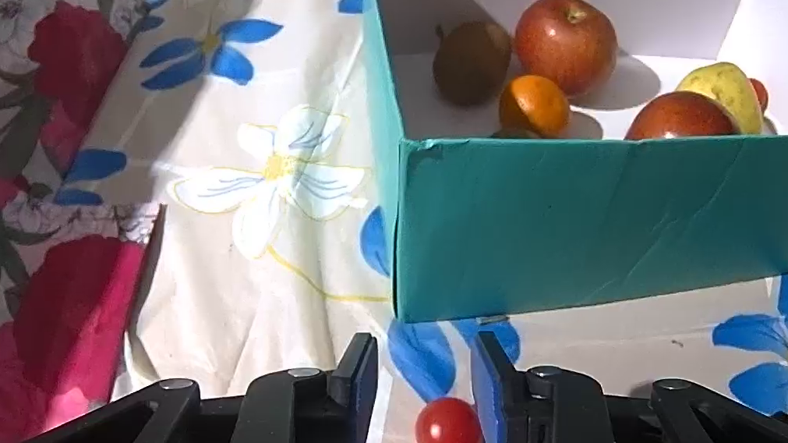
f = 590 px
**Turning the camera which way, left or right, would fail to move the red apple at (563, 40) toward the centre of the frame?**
left

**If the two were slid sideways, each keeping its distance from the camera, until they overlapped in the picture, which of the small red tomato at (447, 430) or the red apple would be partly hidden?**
the red apple

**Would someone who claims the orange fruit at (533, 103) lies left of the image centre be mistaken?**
yes

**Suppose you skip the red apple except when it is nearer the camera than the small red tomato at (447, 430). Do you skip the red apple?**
yes

